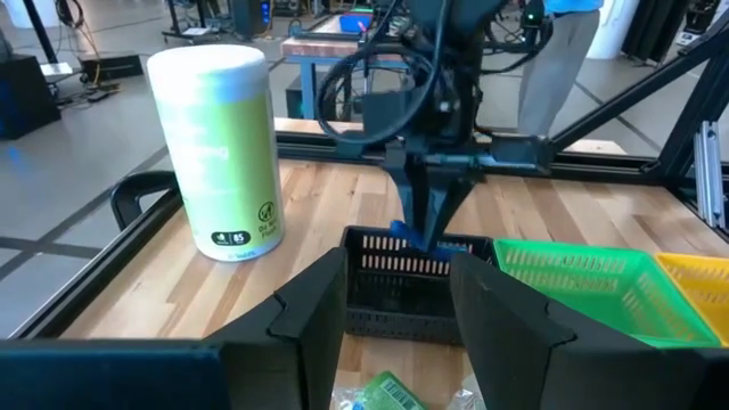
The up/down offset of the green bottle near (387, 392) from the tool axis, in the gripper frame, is 16.5cm down.
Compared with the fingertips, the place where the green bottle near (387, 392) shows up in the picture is lower.
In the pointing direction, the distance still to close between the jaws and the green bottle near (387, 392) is 11.2cm.
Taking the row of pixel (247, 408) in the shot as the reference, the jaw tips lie above it.
